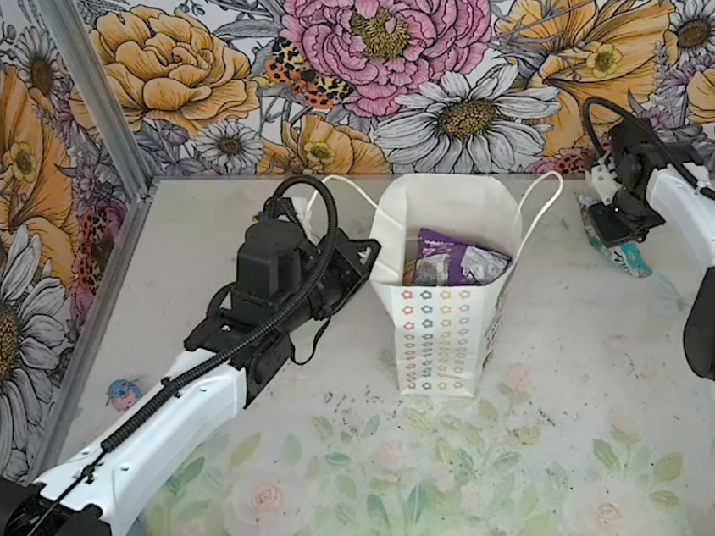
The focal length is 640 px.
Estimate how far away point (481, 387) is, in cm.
95.9
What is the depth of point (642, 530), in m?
0.842
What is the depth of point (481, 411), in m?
0.942
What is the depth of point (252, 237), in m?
0.631
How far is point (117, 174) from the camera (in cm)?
120.6
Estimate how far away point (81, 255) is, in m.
1.079
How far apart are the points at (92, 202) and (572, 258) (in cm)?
84.0
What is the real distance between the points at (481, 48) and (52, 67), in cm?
67.5
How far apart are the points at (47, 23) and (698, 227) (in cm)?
96.3
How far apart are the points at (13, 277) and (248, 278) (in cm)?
48.7
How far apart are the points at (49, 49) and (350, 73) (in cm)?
46.1
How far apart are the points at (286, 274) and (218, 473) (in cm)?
40.3
